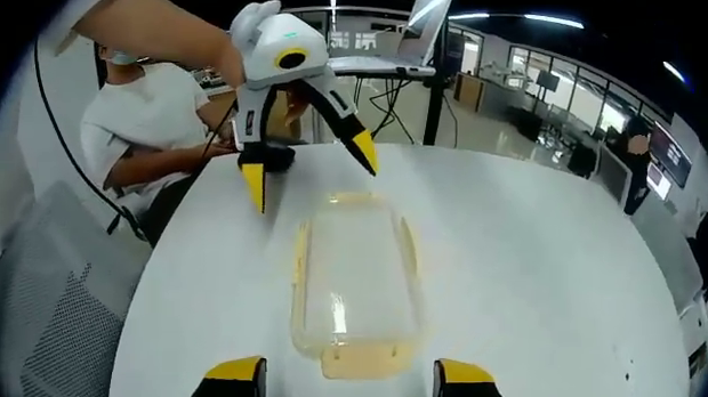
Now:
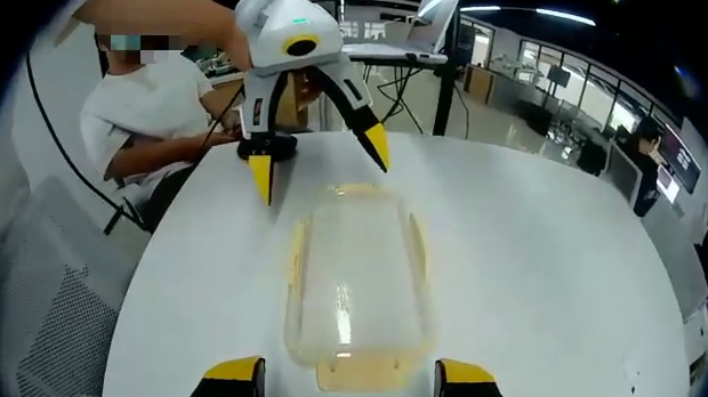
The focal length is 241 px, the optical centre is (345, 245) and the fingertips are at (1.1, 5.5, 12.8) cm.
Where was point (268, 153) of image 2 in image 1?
[261, 162]
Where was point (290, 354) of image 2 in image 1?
[296, 344]
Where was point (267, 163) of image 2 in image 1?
[260, 172]
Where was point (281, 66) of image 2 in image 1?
[273, 79]
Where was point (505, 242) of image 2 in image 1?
[494, 243]
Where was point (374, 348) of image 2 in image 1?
[373, 338]
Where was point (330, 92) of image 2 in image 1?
[317, 104]
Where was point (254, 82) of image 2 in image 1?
[246, 95]
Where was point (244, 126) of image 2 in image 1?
[237, 136]
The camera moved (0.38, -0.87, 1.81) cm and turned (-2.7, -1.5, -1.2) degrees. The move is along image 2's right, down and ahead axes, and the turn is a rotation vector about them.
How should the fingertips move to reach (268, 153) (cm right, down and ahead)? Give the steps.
Match in image 1: (261, 162)
Lens distortion: small
Without the rotation = (261, 162) rotated by (2.7, 1.5, 1.2) degrees = (268, 148)
Parallax in y = 148 - 153 = -5 px, too small to triangulate
Depth: about 20.3 cm
Right of the camera: about -7.1 cm
Down from the camera: about -8.6 cm
From the fingertips = (right, down, depth) - fingertips = (-7.1, -8.6, 20.3) - (1.1, 5.5, 12.8) = (-8.2, -14.1, 7.5) cm
Would the fingertips close on that exact spot? no
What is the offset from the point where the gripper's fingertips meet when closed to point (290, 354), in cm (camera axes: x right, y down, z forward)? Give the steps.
Match in image 1: (296, 344)
Lens distortion: small
Without the rotation = (296, 344) rotated by (2.7, 1.5, 1.2) degrees = (301, 330)
Parallax in y = 330 - 354 = -24 px
Pixels from centre = 330 - 245 = 85 px
Depth = (focal length * move down - pixels from centre * move ahead) / parallax = (241 * (-0.87) - 85 * 1.81) / (-24) = (-209.67 - 153.85) / (-24) = -363.52 / (-24) = 15.1 cm
Right of the camera: about -3.8 cm
Down from the camera: about 7.5 cm
From the fingertips = (right, down, depth) - fingertips = (-3.8, 7.5, 15.1) - (1.1, 5.5, 12.8) = (-4.9, 2.0, 2.3) cm
Would the fingertips close on that exact spot? no
